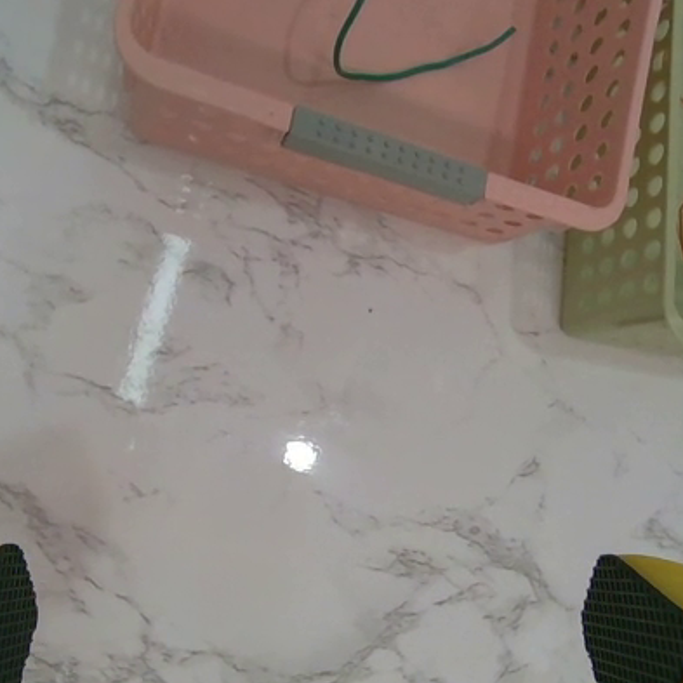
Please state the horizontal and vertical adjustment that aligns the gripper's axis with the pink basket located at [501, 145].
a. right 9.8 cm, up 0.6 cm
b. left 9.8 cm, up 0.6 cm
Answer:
a
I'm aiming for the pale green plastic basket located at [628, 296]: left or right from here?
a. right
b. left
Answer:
a
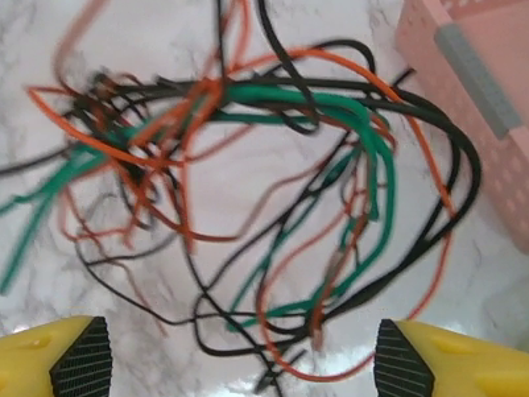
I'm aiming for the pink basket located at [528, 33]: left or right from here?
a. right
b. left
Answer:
a
